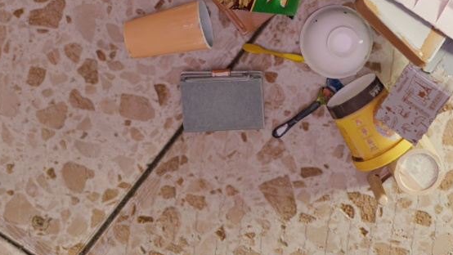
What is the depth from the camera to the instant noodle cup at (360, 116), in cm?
117.6
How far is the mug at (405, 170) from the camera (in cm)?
120.2
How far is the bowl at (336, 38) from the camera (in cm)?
117.0
